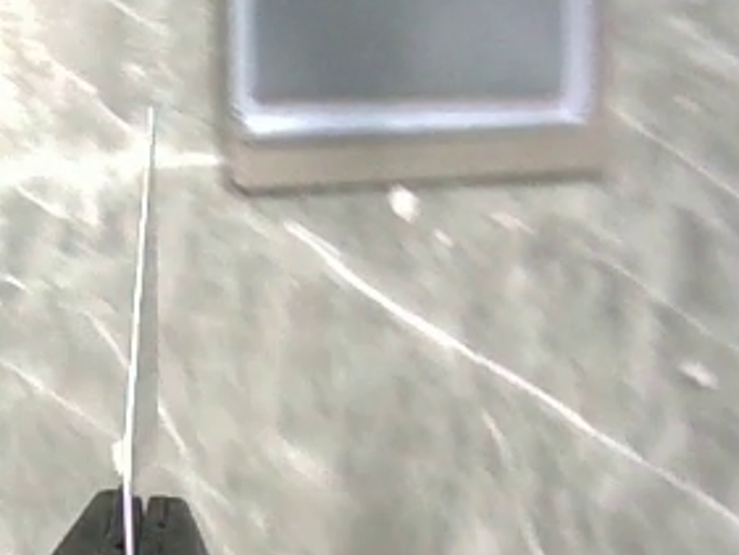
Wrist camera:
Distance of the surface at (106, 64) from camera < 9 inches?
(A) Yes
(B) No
B
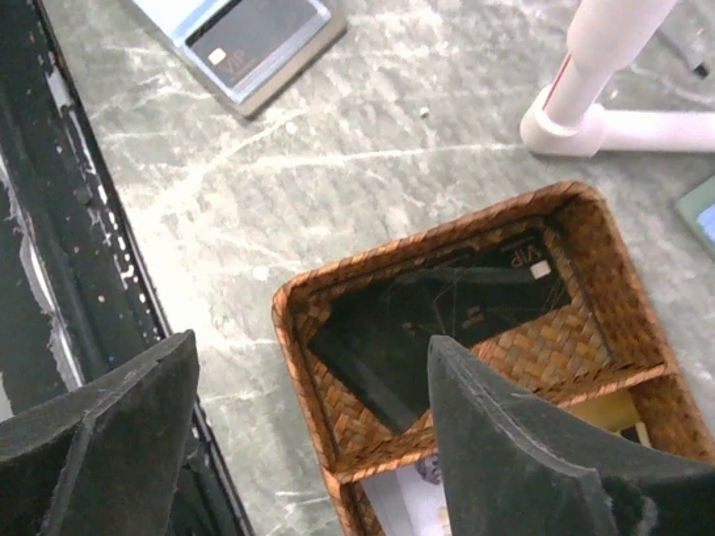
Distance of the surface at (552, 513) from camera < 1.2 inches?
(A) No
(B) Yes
A
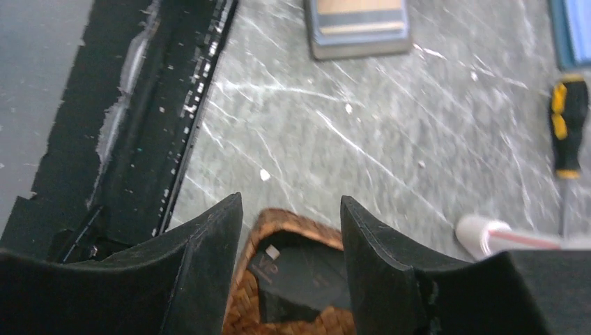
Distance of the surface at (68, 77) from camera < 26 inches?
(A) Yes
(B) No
A
